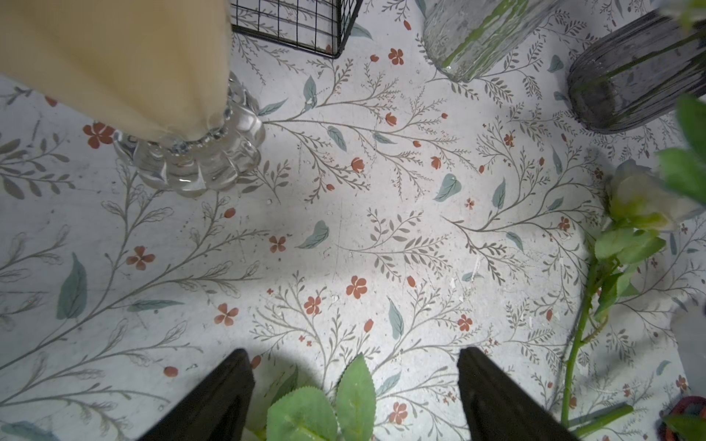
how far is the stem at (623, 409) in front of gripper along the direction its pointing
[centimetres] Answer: Roughly 7.9 centimetres.
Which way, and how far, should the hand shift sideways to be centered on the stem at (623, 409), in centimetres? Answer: Around 27.5 centimetres to the right.
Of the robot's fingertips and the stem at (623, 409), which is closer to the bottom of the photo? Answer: The stem at (623, 409) is nearer the bottom of the photo than the robot's fingertips.
